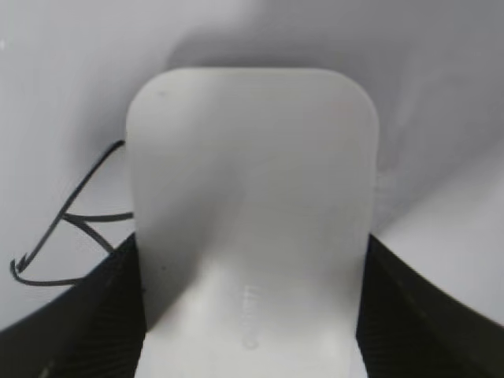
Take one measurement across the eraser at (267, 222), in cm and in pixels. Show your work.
Physical size ≈ 6.2 cm
Edge pixels: (135, 222), (370, 222)
Size in the image = 370 - 135 = 235 px
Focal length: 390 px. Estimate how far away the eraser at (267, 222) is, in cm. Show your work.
Depth = focal length * physical size / size in the image = 390 * 6.2 / 235 = 10.3 cm
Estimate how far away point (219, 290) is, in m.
0.105
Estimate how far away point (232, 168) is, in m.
0.098
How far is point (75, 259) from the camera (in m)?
0.151
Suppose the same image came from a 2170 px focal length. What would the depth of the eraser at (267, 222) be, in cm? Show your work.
Depth = focal length * physical size / size in the image = 2170 * 6.2 / 235 = 57.3 cm
